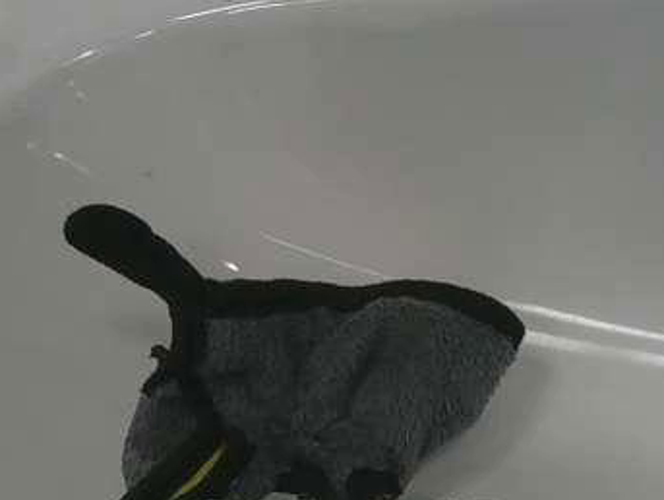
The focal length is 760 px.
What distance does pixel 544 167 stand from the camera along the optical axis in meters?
0.255

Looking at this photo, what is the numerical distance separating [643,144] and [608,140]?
0.034 feet

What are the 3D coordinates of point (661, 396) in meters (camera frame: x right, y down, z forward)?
(0.113, 0.051, 0.261)

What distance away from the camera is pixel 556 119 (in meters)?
0.245

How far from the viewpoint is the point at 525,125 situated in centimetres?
24.9

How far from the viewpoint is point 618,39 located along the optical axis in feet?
0.753

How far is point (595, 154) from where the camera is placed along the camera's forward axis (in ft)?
0.813

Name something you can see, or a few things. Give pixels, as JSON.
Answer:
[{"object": "towel", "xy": [326, 386]}]

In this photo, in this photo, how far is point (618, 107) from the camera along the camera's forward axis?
238 millimetres

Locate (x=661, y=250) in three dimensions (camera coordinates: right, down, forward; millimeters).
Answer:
(110, 1, 257)

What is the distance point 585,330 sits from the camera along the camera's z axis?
0.897ft

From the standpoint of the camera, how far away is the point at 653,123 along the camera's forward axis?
238 mm

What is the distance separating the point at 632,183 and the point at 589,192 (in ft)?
0.043
